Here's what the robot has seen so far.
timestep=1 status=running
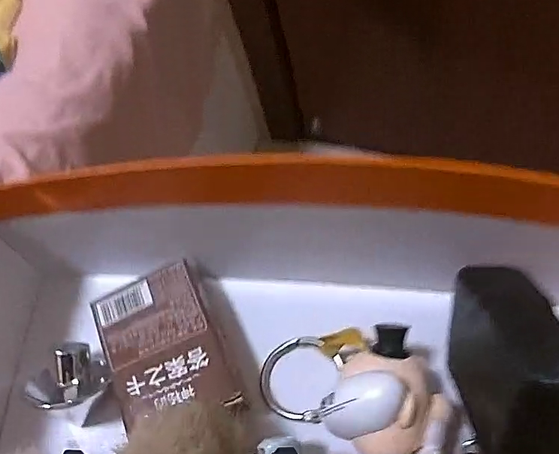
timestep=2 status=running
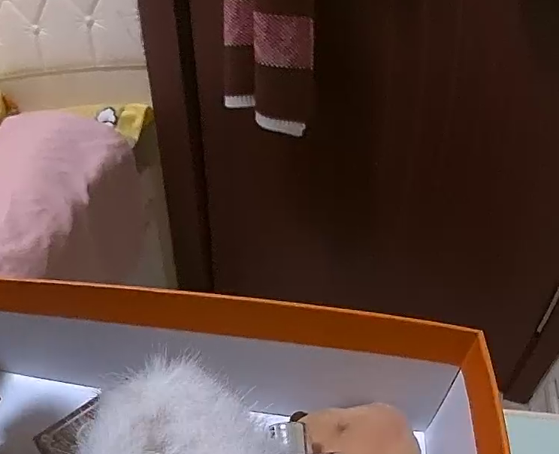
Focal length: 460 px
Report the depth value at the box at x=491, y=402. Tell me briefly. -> Close to 13.5 cm.
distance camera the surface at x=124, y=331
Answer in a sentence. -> I'd say 17.3 cm.
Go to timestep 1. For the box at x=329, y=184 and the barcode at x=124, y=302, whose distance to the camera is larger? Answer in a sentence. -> The barcode is farther.
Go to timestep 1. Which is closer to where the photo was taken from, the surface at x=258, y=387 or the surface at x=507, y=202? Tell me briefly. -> Going with the surface at x=507, y=202.
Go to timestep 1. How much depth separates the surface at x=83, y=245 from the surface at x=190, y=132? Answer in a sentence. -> I'd say 50.1 cm.
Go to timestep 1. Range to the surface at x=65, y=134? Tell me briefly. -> Maybe 43.9 cm.
